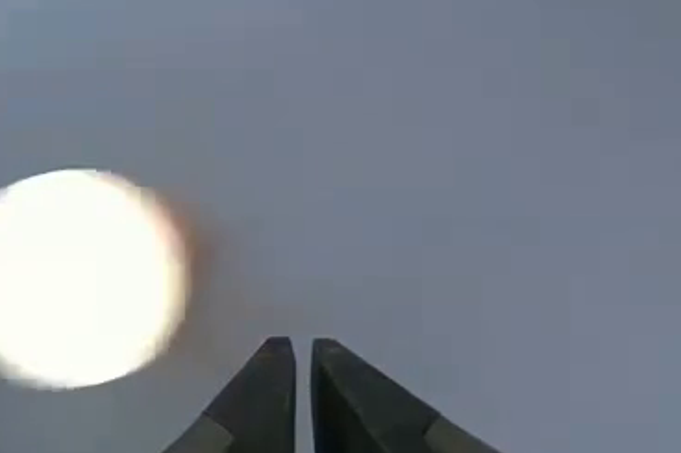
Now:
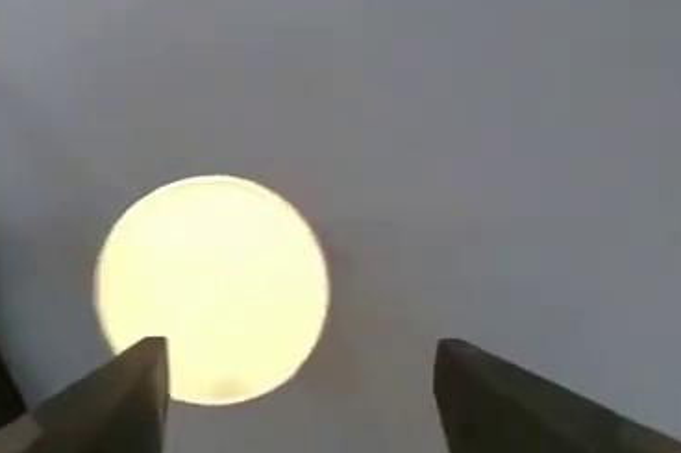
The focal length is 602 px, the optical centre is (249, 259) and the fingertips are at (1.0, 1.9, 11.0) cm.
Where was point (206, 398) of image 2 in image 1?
[57, 380]
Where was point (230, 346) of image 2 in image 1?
[76, 331]
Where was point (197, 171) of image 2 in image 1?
[64, 163]
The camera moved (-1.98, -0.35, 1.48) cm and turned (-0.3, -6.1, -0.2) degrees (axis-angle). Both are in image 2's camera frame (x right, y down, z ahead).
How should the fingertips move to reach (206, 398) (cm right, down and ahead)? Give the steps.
Match in image 1: (57, 380)
Lens distortion: small
Without the rotation = (57, 380) rotated by (0.3, 6.1, 0.2) degrees = (125, 373)
Disparity in x = 125 - 206 = -81 px
Pixels from centre = 125 - 249 = -124 px
Depth = (focal length · move right - pixels from centre · move ahead) / disparity = (602 · (-1.98) - (-124) · 1.48) / (-81) = (-1191.96 - (-183.52)) / (-81) = -1008.44 / (-81) = 12.4 cm
Right of the camera = (x - centre x) · depth / focal length = (206 - 249) · 12.4 / 602 = -0.9 cm
Down from the camera = (y - centre y) · depth / focal length = (398 - 259) · 12.4 / 602 = 2.9 cm
From the fingertips = (right, down, depth) - fingertips = (-0.9, 2.9, 12.4) - (1.0, 1.9, 11.0) = (-1.9, 1.0, 1.4) cm
If I closed now, would that point be between the fingertips? maybe
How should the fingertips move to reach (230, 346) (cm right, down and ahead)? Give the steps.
Match in image 1: (76, 331)
Lens distortion: small
Without the rotation = (76, 331) rotated by (0.3, 6.1, 0.2) degrees = (143, 326)
Disparity in x = 143 - 230 = -87 px
Pixels from centre = 143 - 249 = -106 px
Depth = (focal length · move right - pixels from centre · move ahead) / disparity = (602 · (-1.98) - (-106) · 1.48) / (-87) = (-1191.96 - (-156.88)) / (-87) = -1035.08 / (-87) = 11.9 cm
Right of the camera = (x - centre x) · depth / focal length = (230 - 249) · 11.9 / 602 = -0.4 cm
Down from the camera = (y - centre y) · depth / focal length = (346 - 259) · 11.9 / 602 = 1.7 cm
From the fingertips = (right, down, depth) - fingertips = (-0.4, 1.7, 11.9) - (1.0, 1.9, 11.0) = (-1.4, -0.2, 0.9) cm
If I closed now, would that point be between the fingertips? maybe
